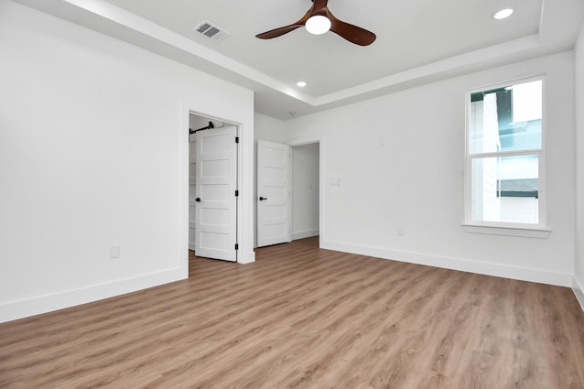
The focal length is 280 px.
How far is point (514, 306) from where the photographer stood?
267 cm

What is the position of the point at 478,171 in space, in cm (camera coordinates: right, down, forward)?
(259, -32, 382)

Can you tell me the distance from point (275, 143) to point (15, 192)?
4105 millimetres

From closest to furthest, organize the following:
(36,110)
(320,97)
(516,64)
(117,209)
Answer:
(36,110) → (117,209) → (516,64) → (320,97)

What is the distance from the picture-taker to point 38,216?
8.20 feet

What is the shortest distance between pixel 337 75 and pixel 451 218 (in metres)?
2.72

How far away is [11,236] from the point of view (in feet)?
7.76

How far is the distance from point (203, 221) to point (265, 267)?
1.40 meters

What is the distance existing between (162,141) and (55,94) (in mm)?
1043

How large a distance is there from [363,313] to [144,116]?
316 cm

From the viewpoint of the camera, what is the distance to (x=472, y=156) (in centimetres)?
383

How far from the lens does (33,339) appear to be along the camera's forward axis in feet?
6.72

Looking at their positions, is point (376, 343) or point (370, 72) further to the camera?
point (370, 72)

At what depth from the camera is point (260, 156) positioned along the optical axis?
550cm

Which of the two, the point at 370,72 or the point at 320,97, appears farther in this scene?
the point at 320,97

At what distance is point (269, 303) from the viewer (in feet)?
8.97

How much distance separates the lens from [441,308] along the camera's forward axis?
2.61 metres

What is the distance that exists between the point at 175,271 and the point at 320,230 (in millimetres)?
2934

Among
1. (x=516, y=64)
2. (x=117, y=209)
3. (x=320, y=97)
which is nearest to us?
(x=117, y=209)

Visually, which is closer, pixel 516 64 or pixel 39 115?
pixel 39 115

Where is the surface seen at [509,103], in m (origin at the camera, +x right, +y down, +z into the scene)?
(2.84, -1.18, 3.60)

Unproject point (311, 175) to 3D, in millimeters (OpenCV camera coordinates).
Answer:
(496, -487, 6981)

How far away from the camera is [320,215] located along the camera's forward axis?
5551mm
